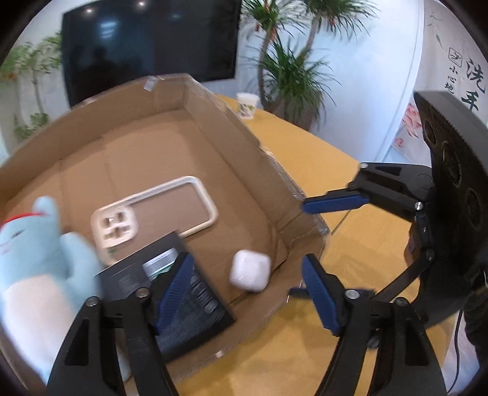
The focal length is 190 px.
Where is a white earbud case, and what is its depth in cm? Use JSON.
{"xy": [250, 271], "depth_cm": 19.6}
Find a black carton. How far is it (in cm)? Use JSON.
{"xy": [198, 308], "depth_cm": 14.3}
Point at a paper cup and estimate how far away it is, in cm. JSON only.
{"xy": [248, 105], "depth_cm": 54.3}
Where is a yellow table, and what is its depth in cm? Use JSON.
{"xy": [351, 244], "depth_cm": 27.3}
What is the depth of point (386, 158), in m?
1.32
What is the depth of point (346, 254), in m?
0.26
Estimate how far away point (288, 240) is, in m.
0.24
